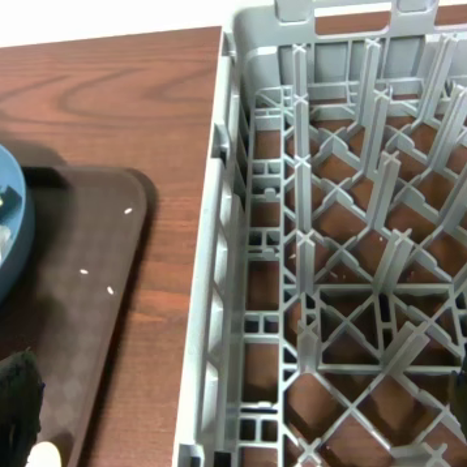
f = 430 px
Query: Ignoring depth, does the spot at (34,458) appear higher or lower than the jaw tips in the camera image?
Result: In the camera image, the spot at (34,458) appears lower than the jaw tips.
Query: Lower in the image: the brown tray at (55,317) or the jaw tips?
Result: The jaw tips are lower in the image.
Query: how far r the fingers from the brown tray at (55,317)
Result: Distance is 279 millimetres.
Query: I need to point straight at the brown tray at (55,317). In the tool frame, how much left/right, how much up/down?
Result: It's 147 millimetres left and 126 millimetres down.
